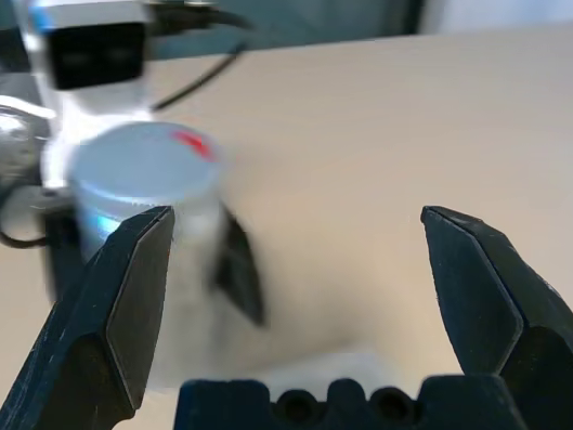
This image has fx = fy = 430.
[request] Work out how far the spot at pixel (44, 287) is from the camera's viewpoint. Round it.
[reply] The spot at pixel (44, 287) sits about 33 cm away.
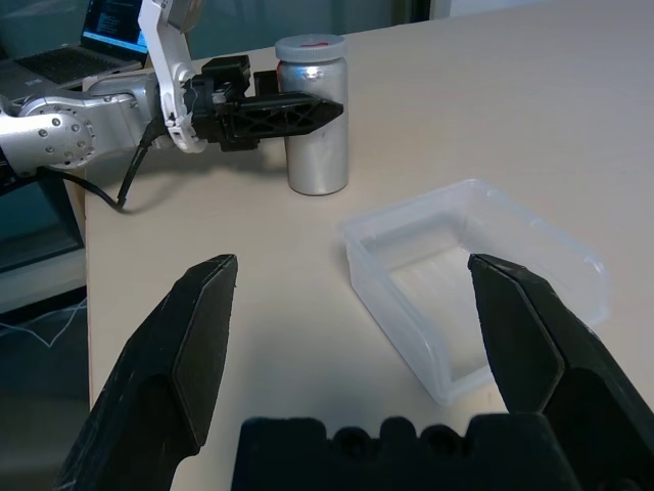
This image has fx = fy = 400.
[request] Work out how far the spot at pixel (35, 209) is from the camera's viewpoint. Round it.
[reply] The spot at pixel (35, 209) sits about 137 cm away.
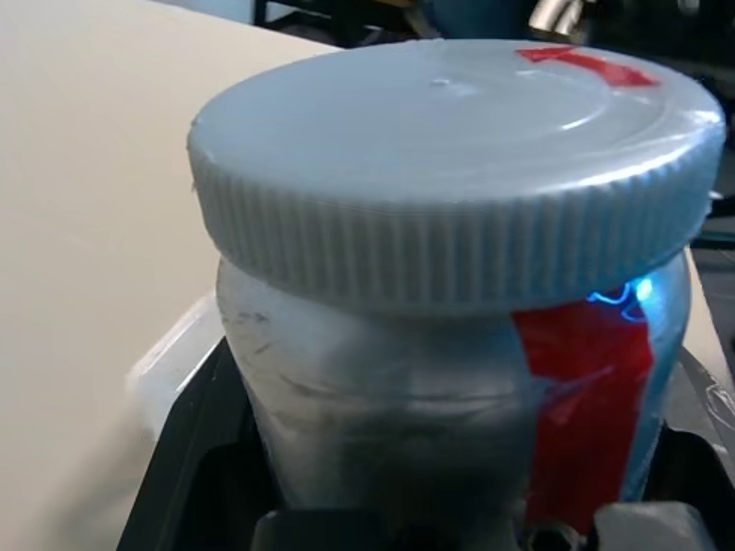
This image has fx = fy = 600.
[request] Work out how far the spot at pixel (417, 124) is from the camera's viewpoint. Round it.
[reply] The spot at pixel (417, 124) sits about 7 cm away.
